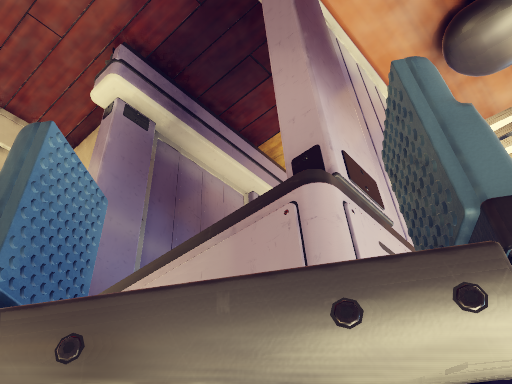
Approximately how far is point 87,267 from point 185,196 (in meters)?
0.968

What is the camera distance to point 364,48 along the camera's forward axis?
1.161 feet

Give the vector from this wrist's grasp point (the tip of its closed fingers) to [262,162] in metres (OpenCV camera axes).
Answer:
(0.029, -0.081, 1.247)

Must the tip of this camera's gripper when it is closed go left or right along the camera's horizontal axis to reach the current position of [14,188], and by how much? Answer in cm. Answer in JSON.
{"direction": "left", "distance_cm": 5.1}

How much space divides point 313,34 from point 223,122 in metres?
0.707

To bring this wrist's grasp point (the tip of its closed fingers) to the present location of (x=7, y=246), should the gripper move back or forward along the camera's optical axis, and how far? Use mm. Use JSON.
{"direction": "back", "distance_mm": 37}

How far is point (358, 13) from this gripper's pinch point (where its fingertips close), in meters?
0.252

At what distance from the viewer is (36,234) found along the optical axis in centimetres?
10.4

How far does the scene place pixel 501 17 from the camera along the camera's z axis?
304 mm

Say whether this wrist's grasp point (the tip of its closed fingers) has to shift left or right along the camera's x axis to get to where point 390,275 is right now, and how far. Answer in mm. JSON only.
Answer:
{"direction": "right", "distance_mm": 29}

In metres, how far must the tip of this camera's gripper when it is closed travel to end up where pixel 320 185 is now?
0.246

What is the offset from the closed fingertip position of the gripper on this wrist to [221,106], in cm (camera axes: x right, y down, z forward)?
(-10.1, -25.3, 119.0)

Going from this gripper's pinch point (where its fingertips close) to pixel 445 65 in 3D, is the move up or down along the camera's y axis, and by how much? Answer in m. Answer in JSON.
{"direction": "up", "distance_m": 0.096}

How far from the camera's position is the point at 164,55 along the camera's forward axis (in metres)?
1.174

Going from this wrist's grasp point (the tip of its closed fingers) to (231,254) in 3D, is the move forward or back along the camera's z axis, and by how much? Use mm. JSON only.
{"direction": "forward", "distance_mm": 258}

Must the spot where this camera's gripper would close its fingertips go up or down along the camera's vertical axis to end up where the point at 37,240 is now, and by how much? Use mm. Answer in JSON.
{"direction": "down", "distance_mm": 28}

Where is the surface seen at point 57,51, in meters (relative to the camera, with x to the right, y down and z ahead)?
(-0.543, -0.384, 1.146)

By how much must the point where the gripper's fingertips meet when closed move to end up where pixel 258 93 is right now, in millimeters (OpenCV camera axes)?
(16, -287, 1161)

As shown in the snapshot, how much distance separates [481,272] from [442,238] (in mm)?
29

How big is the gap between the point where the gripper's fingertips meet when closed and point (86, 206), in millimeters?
49
